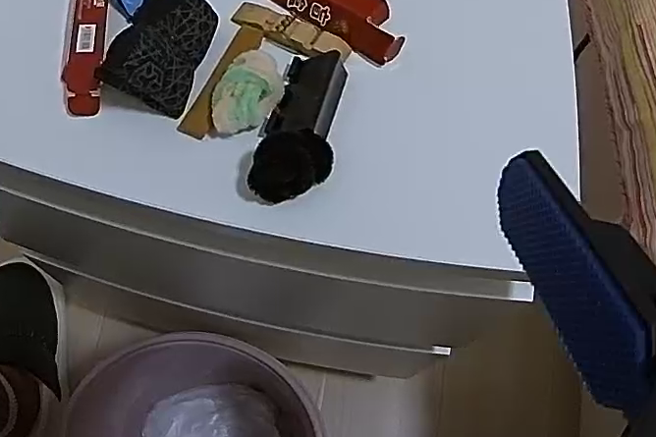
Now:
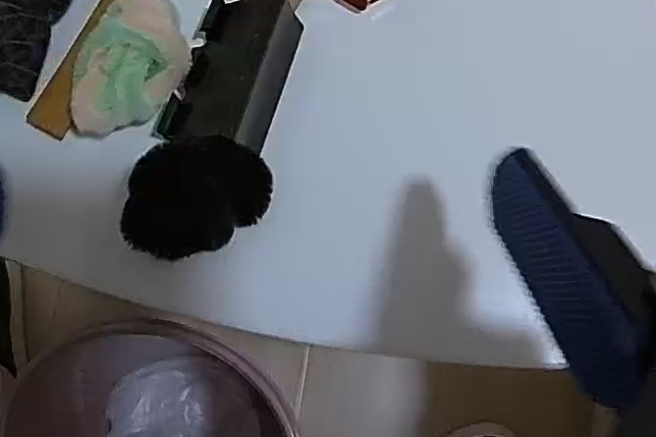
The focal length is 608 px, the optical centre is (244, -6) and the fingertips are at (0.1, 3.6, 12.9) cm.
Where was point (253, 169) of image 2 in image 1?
[323, 148]
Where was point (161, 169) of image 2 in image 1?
[272, 146]
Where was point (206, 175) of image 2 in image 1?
[300, 147]
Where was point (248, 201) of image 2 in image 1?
[321, 167]
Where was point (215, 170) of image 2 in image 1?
[305, 145]
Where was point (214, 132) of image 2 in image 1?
[302, 127]
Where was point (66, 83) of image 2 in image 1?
[206, 105]
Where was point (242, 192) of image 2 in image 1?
[318, 161]
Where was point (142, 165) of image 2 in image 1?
[261, 145]
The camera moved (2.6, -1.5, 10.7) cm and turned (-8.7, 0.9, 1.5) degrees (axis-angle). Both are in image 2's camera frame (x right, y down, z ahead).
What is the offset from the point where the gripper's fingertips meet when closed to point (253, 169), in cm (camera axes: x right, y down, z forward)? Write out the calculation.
In image 1: (323, 148)
Lens distortion: small
With the camera's turn undone = (323, 148) rotated by (8.7, -0.9, -1.5) degrees = (314, 51)
Shift in y = 51 - 169 = -118 px
Pixels from centre = 51 - (-6) = 57 px
Depth = (focal length · move down - pixels from centre · move ahead) / shift = (608 · (-1.5) - 57 · 10.7) / (-118) = (-912 - 609.9) / (-118) = -1521.9 / (-118) = 12.9 cm
Right of the camera = (x - centre x) · depth / focal length = (253 - 244) · 12.9 / 608 = 0.2 cm
Down from the camera = (y - centre y) · depth / focal length = (169 - (-6)) · 12.9 / 608 = 3.7 cm
Offset = (right, down, depth) - fingertips = (0.2, 3.7, 12.9) - (0.1, 3.6, 12.9) = (0.1, 0.1, 0.0) cm
Between the fingers? yes
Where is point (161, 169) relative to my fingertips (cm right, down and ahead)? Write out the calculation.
In image 1: (272, 146)
Lens distortion: small
With the camera's turn undone = (272, 146) rotated by (8.7, -0.9, -1.5) degrees = (265, 50)
Shift in y = 50 - 169 = -119 px
Pixels from centre = 50 - (-6) = 56 px
Depth = (focal length · move down - pixels from centre · move ahead) / shift = (608 · (-1.5) - 56 · 10.7) / (-119) = (-912 - 599.2) / (-119) = -1511.2 / (-119) = 12.7 cm
Right of the camera ≈ -1.8 cm
Down from the camera ≈ 3.8 cm
Offset = (right, down, depth) - fingertips = (-1.8, 3.8, 12.7) - (0.1, 3.6, 12.9) = (-1.9, 0.2, -0.2) cm
Between the fingers? yes
